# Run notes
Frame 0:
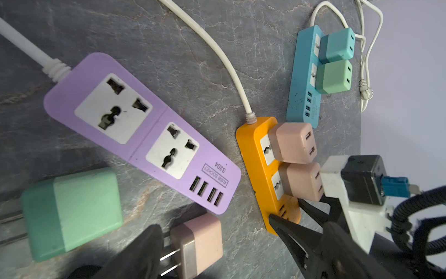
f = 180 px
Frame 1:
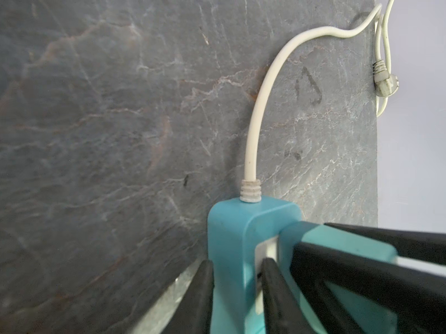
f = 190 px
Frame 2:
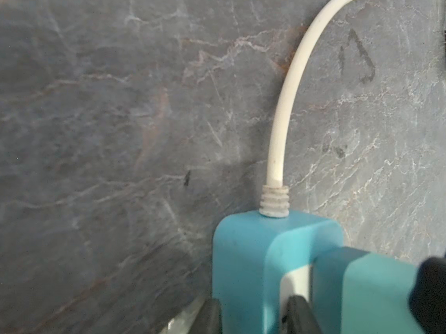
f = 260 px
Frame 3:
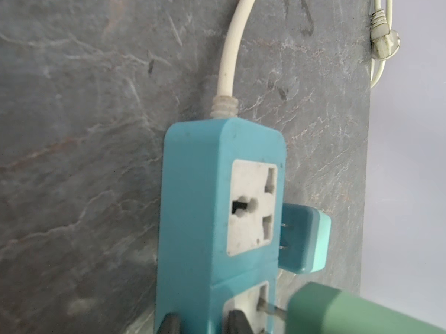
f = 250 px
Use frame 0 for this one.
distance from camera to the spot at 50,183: 12.3 centimeters
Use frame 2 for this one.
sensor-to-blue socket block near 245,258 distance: 9.3 centimeters
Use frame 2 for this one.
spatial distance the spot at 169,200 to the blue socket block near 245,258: 3.4 centimeters
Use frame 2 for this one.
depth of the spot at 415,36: 23.5 centimeters
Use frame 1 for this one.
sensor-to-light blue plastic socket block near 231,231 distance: 9.3 centimeters
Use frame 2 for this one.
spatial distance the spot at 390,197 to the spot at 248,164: 16.2 centimeters
